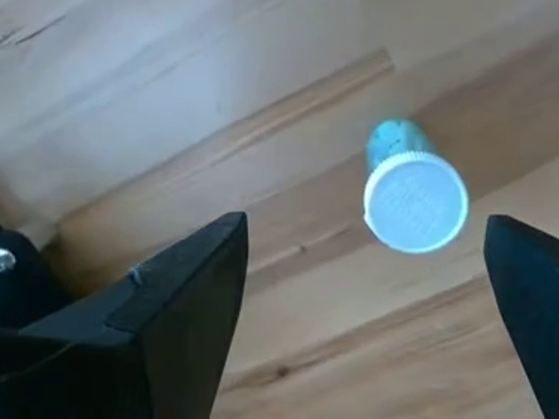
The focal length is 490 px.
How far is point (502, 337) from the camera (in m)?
0.204
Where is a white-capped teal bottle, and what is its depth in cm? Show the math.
Location: (414, 198)
Opposite edges: (365, 186), (465, 186)
Apparent size = 465 - 365 = 100 px
Physical size ≈ 2.5 cm
Depth = focal length * physical size / apparent size = 490 * 2.5 / 100 = 12.2 cm
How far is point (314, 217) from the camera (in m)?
0.192
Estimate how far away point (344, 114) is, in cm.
18.0
